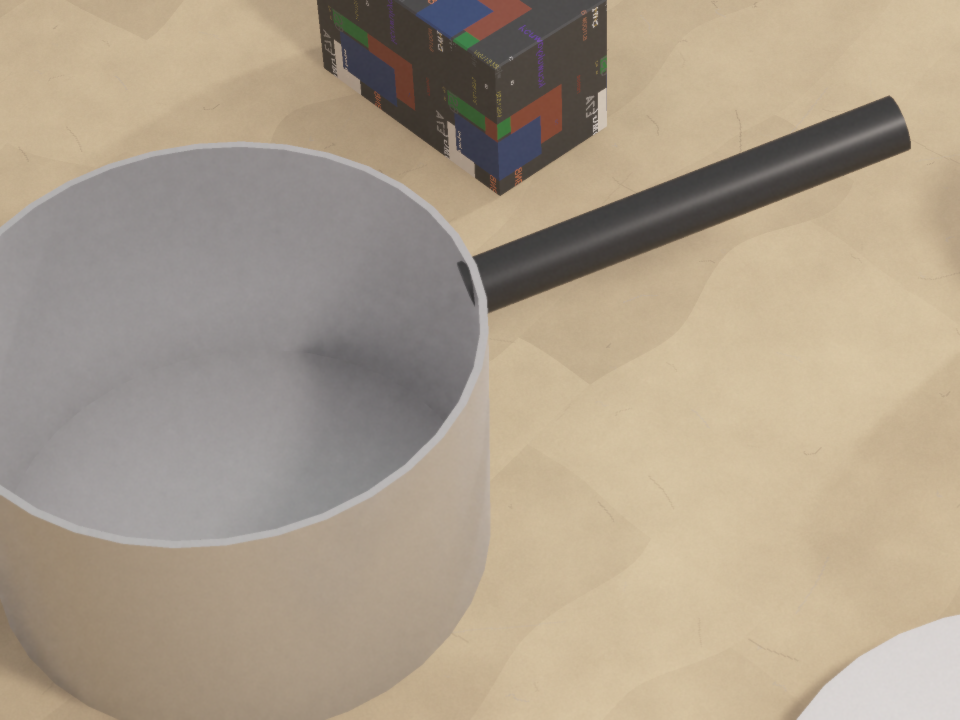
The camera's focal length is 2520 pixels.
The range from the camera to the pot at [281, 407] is 40.4 inches.
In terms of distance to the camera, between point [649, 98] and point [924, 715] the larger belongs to point [649, 98].
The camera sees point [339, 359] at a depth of 41.0 inches.
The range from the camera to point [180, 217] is 39.0 inches.
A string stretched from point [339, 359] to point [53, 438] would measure 4.8 inches.
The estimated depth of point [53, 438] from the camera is 40.1 inches.
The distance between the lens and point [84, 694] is 36.5 inches.
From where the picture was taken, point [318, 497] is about 39.1 inches away.
